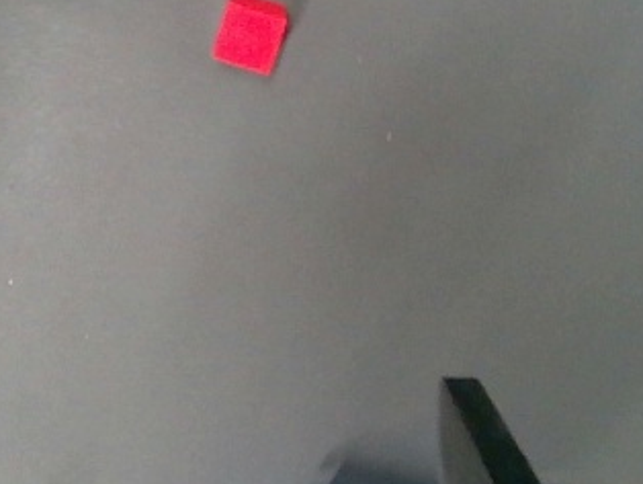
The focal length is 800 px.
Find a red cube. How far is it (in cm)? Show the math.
Location: (252, 23)
Opposite edges: (221, 22), (281, 42)
Size in the image = sqrt((281 - 221)**2 + (42 - 22)**2) = 63 px
True size ~ 3.8 cm
Distance = focal length * true size / size in the image = 800 * 3.8 / 63 = 48.3 cm
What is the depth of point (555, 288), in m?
0.563
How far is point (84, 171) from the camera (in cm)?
54.1
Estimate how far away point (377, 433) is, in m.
0.620
